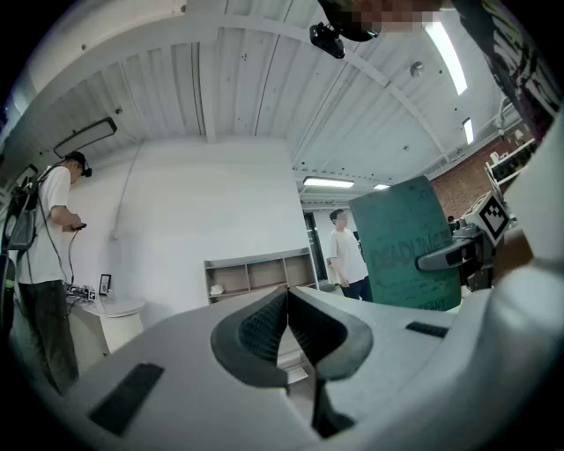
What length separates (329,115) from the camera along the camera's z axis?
145.1 cm

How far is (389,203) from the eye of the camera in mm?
199

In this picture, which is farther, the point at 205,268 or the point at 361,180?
the point at 361,180

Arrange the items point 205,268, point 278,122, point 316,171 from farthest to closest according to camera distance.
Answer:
1. point 316,171
2. point 278,122
3. point 205,268

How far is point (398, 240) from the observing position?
186 mm

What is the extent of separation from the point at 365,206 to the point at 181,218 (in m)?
1.340

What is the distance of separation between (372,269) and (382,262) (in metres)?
0.023

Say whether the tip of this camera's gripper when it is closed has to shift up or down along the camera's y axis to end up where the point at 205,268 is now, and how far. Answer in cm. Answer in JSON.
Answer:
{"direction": "down", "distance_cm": 26.7}

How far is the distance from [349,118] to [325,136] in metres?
0.446

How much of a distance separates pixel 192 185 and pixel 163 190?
310 mm

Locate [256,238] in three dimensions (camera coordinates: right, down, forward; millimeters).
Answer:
(-255, 121, 1192)

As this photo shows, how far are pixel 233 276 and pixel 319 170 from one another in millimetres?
2583

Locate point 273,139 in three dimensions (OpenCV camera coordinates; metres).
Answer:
(-0.156, -1.190, 1.659)

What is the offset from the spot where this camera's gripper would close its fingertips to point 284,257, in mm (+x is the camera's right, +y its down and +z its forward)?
(-13, 220, 982)

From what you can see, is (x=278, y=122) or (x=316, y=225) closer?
(x=278, y=122)

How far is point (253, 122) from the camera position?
1410 millimetres

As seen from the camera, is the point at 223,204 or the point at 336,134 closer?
the point at 223,204

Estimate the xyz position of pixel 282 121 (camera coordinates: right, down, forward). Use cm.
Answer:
(-3.2, -135.3, 148.6)

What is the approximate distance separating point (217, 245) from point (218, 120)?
57.16 inches

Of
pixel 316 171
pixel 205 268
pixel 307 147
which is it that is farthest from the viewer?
pixel 316 171

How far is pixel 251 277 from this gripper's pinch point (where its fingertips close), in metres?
1.086

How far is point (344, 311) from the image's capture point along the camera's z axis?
6.1cm

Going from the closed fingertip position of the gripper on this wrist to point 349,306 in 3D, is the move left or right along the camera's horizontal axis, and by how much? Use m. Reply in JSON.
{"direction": "right", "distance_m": 0.029}

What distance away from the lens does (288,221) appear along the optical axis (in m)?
1.344

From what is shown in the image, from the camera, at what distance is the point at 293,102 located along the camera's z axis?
1.239m

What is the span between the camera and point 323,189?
3.458 meters

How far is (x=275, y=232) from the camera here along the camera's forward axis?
1.266m
